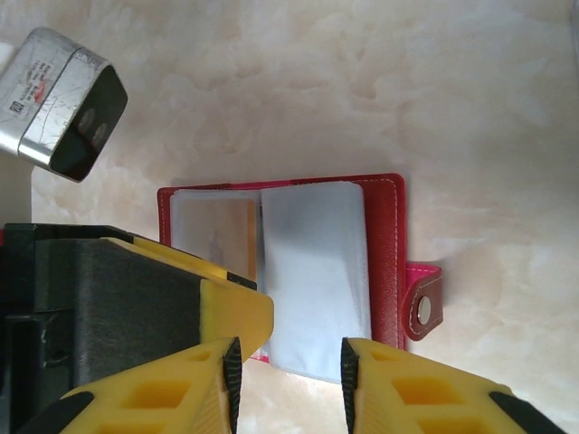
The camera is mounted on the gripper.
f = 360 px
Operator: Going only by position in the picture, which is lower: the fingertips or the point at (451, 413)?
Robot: The point at (451, 413)
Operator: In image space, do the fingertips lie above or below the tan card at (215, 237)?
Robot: Below
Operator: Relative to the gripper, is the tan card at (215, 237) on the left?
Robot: Yes
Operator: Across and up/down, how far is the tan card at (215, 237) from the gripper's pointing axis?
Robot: 44 millimeters left and 28 millimeters down
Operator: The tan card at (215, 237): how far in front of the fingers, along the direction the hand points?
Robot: 117 millimeters
